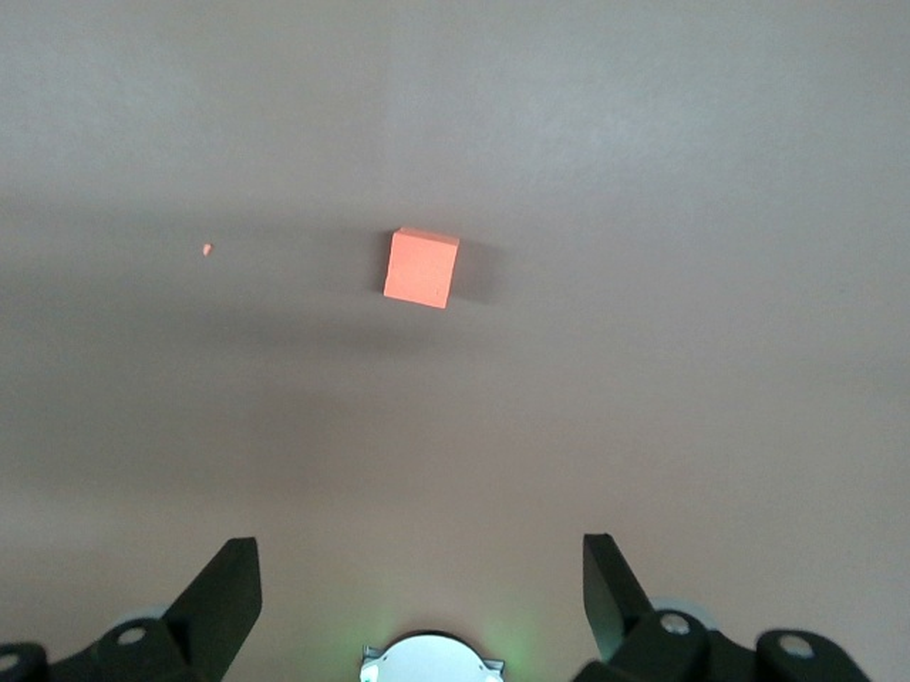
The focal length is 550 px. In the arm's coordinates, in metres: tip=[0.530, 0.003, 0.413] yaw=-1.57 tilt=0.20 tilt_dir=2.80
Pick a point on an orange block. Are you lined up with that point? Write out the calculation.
Orange block: pixel (421, 262)
Going straight down, the gripper lands at: (471, 276)
Offset right in the picture ~ -0.043 m
Offset up in the picture ~ 0.025 m
Picture right, in the arm's axes = (cos(yaw), sin(yaw)) = (cos(-1.57), sin(-1.57)) = (0.001, -1.000)
Picture up, in the arm's axes = (-sin(yaw), cos(yaw)) = (1.000, 0.001)
Move = offset right * picture right + offset up * picture up = -0.043 * (0.001, -1.000) + 0.025 * (1.000, 0.001) = (0.025, 0.043) m
Goal = tip + move = (0.530, 0.003) + (0.025, 0.043) = (0.555, 0.046) m
Distance to move = sqrt(0.025**2 + 0.043**2) = 0.050 m
Lined up (within 0.02 m)? 0.050 >= 0.02, so no
